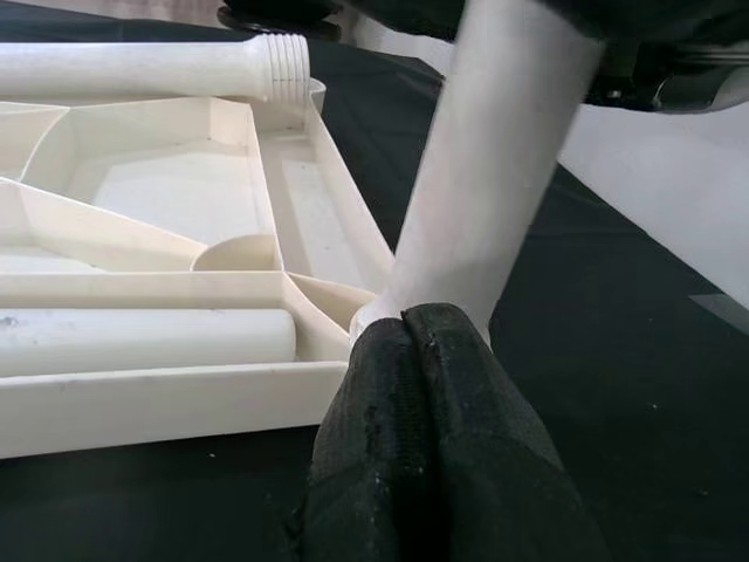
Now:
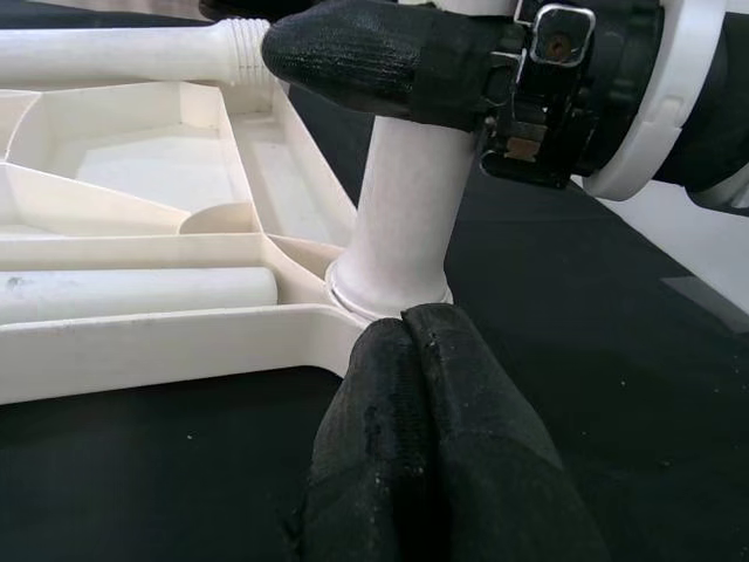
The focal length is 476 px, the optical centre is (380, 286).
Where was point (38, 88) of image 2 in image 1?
[67, 102]
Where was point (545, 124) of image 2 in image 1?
moved
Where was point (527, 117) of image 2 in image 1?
moved
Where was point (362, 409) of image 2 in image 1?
on the gripper
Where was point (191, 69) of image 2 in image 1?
[223, 84]
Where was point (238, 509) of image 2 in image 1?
out of view
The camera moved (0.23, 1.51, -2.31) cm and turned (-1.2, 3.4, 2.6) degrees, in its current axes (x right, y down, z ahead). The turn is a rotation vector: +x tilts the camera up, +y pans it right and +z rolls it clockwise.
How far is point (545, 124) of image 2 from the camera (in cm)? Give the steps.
In image 1: it moved, so can't triangulate
Depth: about 11.9 cm
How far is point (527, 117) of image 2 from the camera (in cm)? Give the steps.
In image 1: it moved, so can't triangulate
Depth: about 11.8 cm
